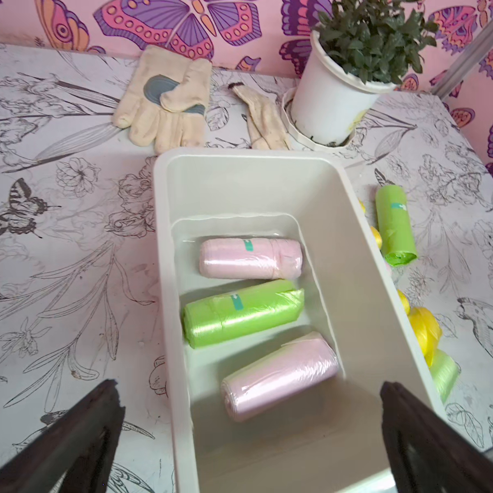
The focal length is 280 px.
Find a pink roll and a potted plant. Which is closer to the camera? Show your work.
Pink roll: at (302, 363), depth: about 31.1 cm
Potted plant: at (368, 42), depth: about 38.7 cm
Depths: 31.1 < 38.7
Closer to the camera: pink roll
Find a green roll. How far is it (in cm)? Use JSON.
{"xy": [223, 317], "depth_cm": 31.0}
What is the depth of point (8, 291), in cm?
30.2
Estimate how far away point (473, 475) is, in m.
0.061
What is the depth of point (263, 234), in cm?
40.2
